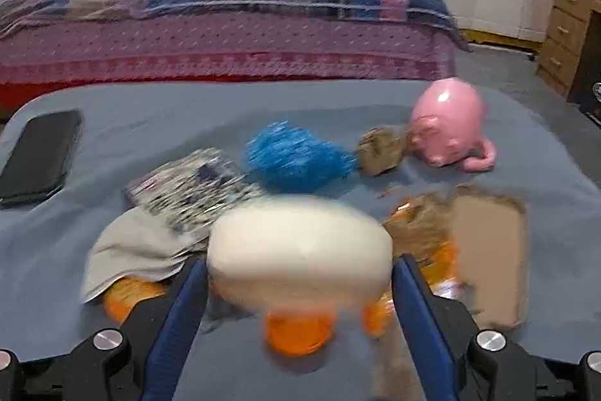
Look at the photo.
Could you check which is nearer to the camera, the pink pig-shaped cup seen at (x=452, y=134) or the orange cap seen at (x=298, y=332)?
The orange cap sits closer.
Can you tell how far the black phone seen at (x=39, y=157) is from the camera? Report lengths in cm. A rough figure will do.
Its depth is about 36 cm.
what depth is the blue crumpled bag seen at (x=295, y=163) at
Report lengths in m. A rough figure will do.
Roughly 0.33 m.
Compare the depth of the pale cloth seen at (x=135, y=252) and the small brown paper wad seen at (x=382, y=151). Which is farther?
The small brown paper wad is the more distant one.
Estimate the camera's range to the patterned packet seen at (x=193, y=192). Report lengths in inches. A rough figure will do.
I'd estimate 13 in.
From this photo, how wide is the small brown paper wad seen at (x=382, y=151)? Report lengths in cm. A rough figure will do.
It's about 5 cm across.
